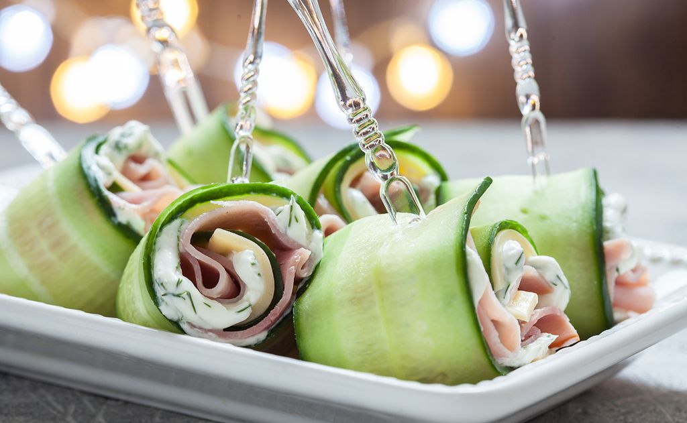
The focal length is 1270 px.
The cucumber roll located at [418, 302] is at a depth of 23 cm.
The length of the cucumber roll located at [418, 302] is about 5 cm.
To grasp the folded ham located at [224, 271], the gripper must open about 3 cm.
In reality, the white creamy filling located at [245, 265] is 3 cm wide.
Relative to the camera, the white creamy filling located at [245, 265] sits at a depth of 24 cm.
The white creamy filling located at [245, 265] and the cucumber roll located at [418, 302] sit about 3 cm from each other.
